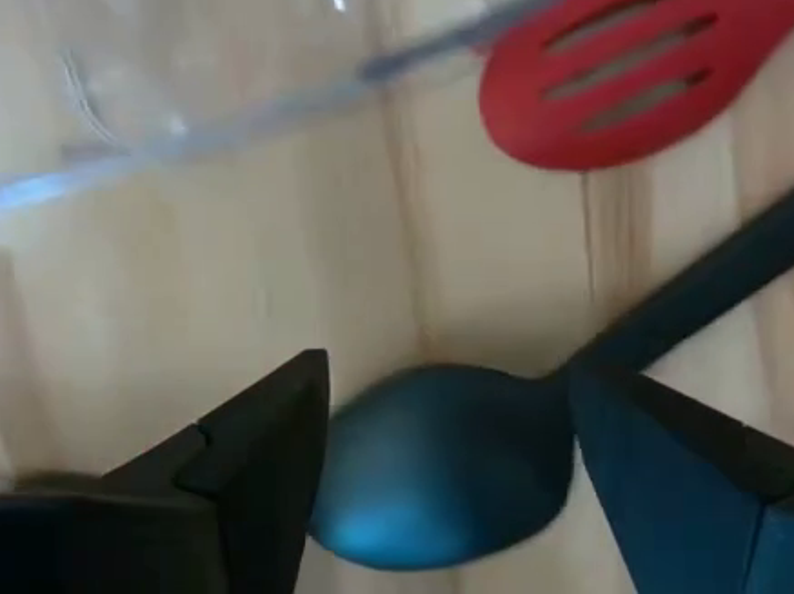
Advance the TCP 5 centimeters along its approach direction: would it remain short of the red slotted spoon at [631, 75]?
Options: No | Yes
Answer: Yes
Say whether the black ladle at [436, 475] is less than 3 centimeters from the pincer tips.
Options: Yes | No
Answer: No
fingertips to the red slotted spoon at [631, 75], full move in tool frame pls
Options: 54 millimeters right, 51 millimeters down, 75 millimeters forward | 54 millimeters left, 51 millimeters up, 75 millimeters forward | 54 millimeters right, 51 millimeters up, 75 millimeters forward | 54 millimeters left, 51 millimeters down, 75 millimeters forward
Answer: 54 millimeters right, 51 millimeters up, 75 millimeters forward
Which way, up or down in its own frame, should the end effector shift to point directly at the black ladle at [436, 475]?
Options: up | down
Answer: down
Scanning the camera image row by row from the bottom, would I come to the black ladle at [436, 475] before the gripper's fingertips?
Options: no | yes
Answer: yes
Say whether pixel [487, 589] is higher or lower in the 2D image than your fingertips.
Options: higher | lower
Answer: lower
